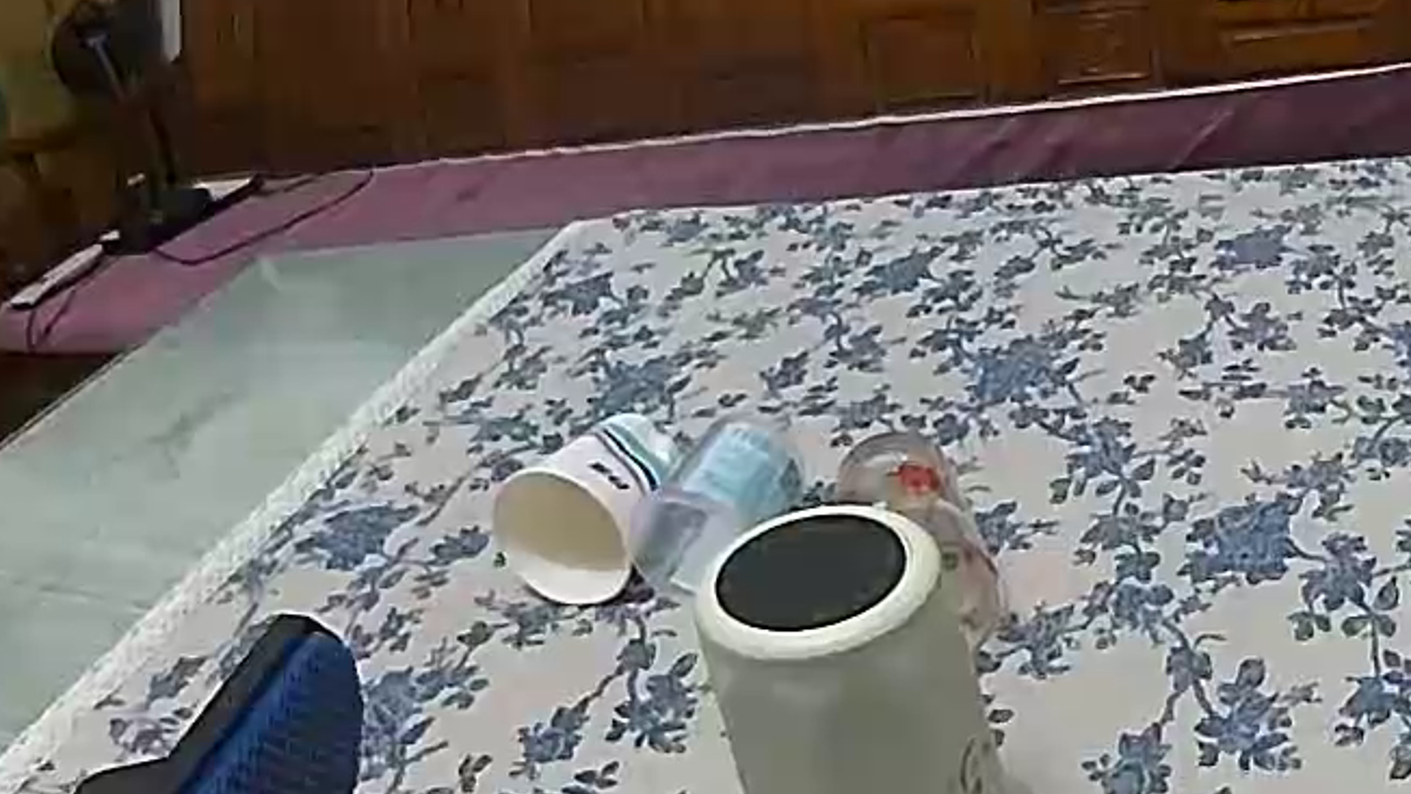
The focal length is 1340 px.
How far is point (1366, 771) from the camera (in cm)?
41.2
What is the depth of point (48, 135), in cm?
180.7
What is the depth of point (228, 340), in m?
1.021
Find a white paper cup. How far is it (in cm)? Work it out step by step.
Pixel: (563, 518)
Edges: (541, 592), (606, 421)
Apparent size = √((606 − 541)² + (592 − 421)²) = 183 px
Real size ≈ 8.8 cm
Depth = focal length × real size / apparent size = 1340 × 8.8 / 183 = 64.4 cm
